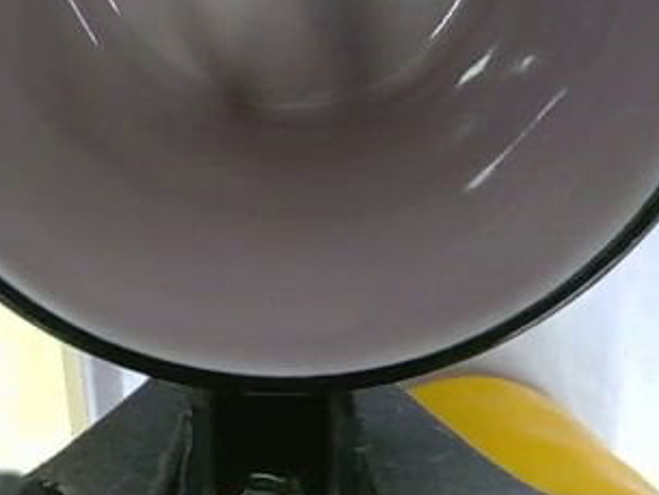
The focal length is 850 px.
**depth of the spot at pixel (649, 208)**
Somewhere near 8.3 centimetres.

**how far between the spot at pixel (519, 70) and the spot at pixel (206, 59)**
The distance is about 6.1 centimetres.

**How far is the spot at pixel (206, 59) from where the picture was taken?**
It's about 15.2 centimetres away.

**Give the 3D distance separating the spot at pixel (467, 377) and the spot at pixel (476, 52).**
Best guess: 11.5 centimetres.

